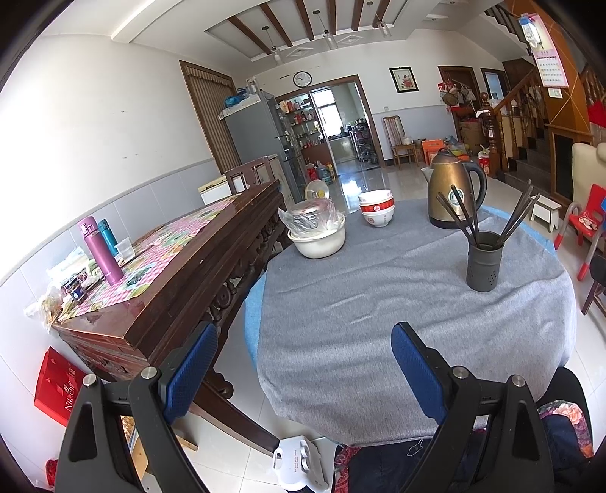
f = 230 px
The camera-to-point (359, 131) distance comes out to 4.30 m.
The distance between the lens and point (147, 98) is 1.35 m.
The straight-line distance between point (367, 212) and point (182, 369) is 0.71 m.
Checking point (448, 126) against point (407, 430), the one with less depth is point (407, 430).
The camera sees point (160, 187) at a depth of 1.54 m.
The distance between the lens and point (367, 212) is 0.72 m.
